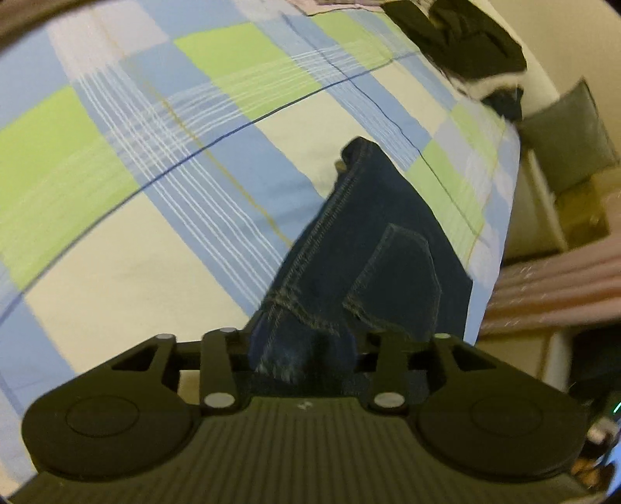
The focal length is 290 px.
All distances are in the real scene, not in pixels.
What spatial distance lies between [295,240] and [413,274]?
13.2cm

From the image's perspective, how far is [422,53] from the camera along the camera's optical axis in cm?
61.4

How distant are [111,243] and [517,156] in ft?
3.360

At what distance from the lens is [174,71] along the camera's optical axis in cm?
26.9

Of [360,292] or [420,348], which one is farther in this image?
[360,292]

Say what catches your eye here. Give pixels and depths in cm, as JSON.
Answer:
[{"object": "checked bedsheet", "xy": [155, 154], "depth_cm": 24.1}]

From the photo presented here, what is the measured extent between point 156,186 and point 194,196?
0.122 feet

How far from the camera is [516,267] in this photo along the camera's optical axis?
1033mm

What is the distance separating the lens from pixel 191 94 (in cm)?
27.5

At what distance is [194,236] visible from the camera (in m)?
0.241

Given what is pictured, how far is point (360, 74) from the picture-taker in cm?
43.6

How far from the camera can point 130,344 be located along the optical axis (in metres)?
0.190

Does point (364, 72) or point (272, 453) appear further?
point (364, 72)

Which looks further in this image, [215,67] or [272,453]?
[215,67]

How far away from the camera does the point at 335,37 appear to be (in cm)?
43.9

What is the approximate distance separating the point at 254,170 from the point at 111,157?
0.482ft

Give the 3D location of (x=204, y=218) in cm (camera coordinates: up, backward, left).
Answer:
(2.5, -25.0, 9.1)

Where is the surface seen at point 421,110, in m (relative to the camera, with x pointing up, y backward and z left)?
(0.261, -0.483, -0.220)
